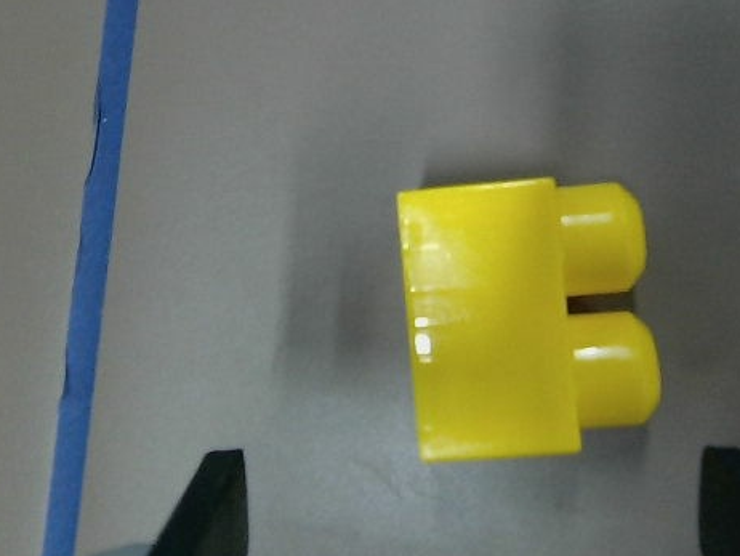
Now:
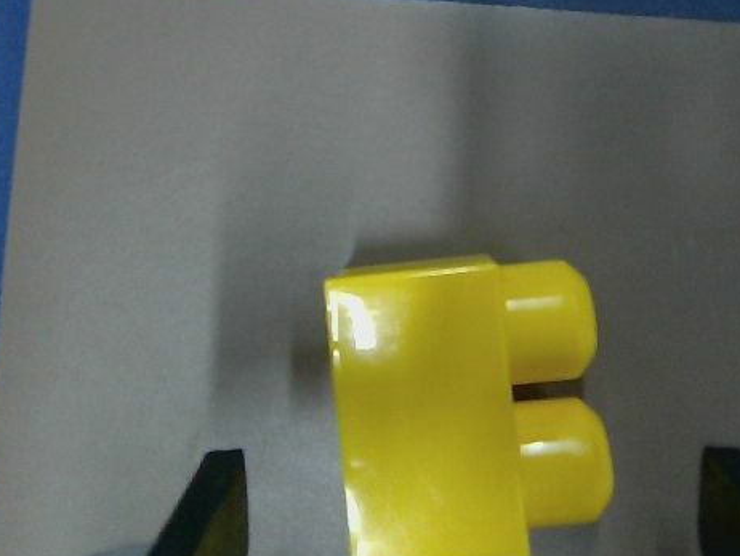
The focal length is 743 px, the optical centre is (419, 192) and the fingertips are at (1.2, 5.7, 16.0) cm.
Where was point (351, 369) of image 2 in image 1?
[419, 277]
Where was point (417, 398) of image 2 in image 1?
[478, 303]
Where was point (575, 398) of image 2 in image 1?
[627, 311]
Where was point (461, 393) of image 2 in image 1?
[519, 299]
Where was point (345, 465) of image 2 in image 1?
[413, 364]
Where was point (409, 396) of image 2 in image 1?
[471, 301]
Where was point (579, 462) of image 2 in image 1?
[628, 367]
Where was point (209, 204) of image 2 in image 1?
[294, 138]
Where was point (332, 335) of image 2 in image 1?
[403, 245]
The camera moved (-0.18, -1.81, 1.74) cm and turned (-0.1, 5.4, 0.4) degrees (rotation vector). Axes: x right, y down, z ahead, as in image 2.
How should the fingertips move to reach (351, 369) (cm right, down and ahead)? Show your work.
Match in image 1: (419, 277)
Lens distortion: small
Without the rotation = (419, 277) rotated by (0.1, -5.4, -0.4) degrees = (349, 276)
Parallax in y = 276 - 369 = -93 px
Pixels from centre = 276 - 192 = 84 px
Depth = (focal length * move down - pixels from centre * move ahead) / parallax = (743 * (-1.81) - 84 * 1.74) / (-93) = (-1344.83 - 146.16) / (-93) = -1490.99 / (-93) = 16.0 cm
Right of the camera = (x - centre x) * depth / focal length = (351 - 419) * 16.0 / 743 = -1.5 cm
Down from the camera = (y - centre y) * depth / focal length = (369 - 192) * 16.0 / 743 = 3.8 cm
From the fingertips = (right, down, depth) - fingertips = (-1.5, 3.8, 16.0) - (1.2, 5.7, 16.0) = (-2.7, -1.9, 0.0) cm
Between the fingers? no
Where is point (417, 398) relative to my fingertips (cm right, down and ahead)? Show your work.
Match in image 1: (478, 303)
Lens distortion: small
Without the rotation = (478, 303) rotated by (0.1, -5.4, -0.4) degrees = (409, 301)
Parallax in y = 301 - 398 = -97 px
Pixels from centre = 301 - 192 = 109 px
Depth = (focal length * move down - pixels from centre * move ahead) / parallax = (743 * (-1.81) - 109 * 1.74) / (-97) = (-1344.83 - 189.66) / (-97) = -1534.49 / (-97) = 15.8 cm
Right of the camera = (x - centre x) * depth / focal length = (417 - 419) * 15.8 / 743 = 0.0 cm
Down from the camera = (y - centre y) * depth / focal length = (398 - 192) * 15.8 / 743 = 4.4 cm
From the fingertips = (right, down, depth) - fingertips = (0.0, 4.4, 15.8) - (1.2, 5.7, 16.0) = (-1.2, -1.3, -0.2) cm
Between the fingers? maybe
